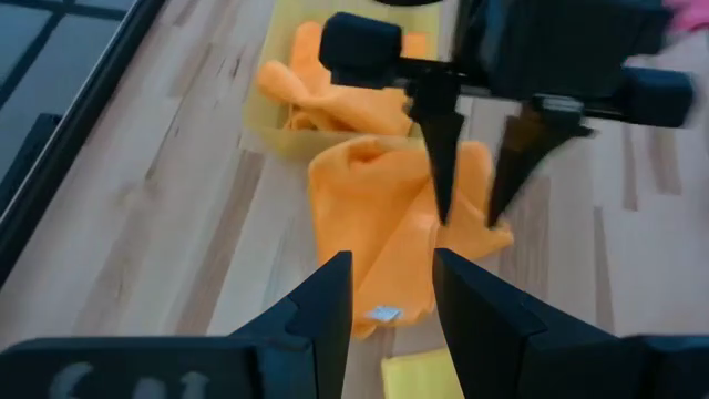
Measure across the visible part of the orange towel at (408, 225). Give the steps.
Real size ≈ 15.6 cm
Opposite edges: (387, 142), (431, 309)
Apparent size = √((431 - 387)² + (309 - 142)²) = 173 px
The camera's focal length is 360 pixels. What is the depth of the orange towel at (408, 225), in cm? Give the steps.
Distance = focal length × real size / apparent size = 360 × 15.6 / 173 = 32.5 cm
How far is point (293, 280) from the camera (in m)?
0.352
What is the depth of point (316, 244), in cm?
36.5
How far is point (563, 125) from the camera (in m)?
0.183
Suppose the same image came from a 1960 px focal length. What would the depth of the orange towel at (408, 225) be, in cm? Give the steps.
Distance = focal length × real size / apparent size = 1960 × 15.6 / 173 = 176.7 cm
